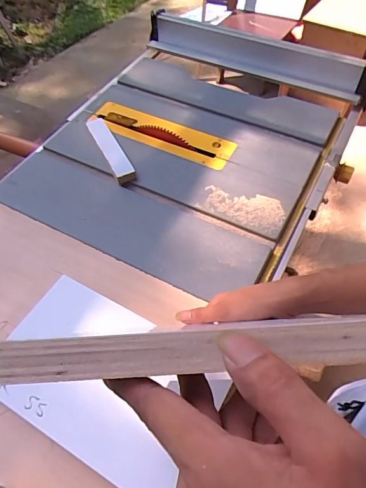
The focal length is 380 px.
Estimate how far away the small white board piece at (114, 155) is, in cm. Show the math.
Edges: (93, 118), (130, 182)
True size ≈ 16.0 cm
Apparent size = sqrt((130 - 93)^2 + (182 - 118)^2) = 74 px
Distance from the camera = focal length * true size / apparent size = 380 * 16.0 / 74 = 82.2 cm
